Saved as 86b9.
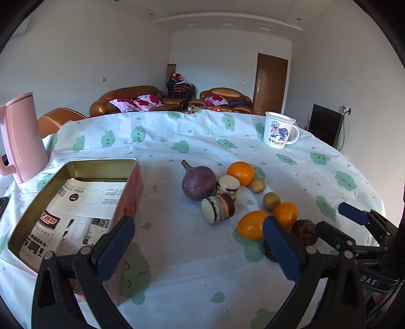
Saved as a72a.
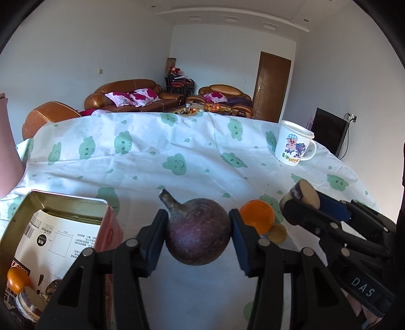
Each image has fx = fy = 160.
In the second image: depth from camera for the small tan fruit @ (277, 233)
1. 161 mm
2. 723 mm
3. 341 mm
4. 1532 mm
1. 161 mm
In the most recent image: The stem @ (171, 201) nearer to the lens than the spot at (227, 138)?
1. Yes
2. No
1. Yes
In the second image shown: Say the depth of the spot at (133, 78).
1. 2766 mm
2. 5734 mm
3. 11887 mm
1. 2766 mm
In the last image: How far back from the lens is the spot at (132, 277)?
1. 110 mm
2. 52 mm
2. 52 mm
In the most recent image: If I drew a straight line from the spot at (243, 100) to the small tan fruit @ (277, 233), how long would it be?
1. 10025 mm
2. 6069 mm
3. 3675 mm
3. 3675 mm
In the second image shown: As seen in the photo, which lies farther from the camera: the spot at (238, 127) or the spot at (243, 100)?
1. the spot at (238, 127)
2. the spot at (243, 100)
2. the spot at (243, 100)
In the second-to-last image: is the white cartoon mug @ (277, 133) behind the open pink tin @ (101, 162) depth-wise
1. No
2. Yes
2. Yes
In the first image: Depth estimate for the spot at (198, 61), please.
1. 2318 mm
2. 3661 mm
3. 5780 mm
2. 3661 mm
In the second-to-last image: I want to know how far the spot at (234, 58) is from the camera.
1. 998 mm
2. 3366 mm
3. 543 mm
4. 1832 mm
2. 3366 mm
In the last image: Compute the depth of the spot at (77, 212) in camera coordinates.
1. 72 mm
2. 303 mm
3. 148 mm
3. 148 mm
